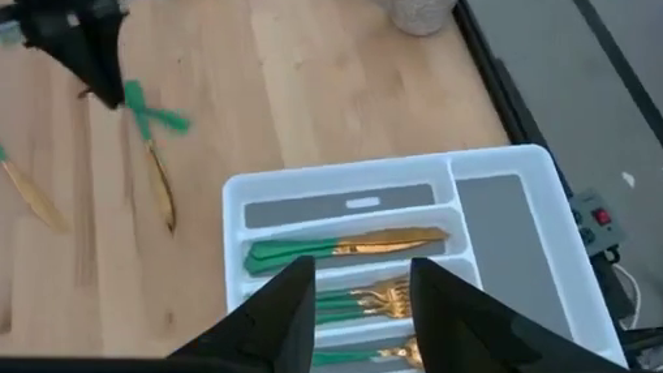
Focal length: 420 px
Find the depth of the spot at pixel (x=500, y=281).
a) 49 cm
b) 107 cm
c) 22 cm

a)

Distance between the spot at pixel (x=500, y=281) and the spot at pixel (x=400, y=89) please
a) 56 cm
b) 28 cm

b)

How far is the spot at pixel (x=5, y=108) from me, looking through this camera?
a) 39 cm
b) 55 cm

b)

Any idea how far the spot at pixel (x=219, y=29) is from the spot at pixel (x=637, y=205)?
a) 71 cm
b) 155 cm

b)

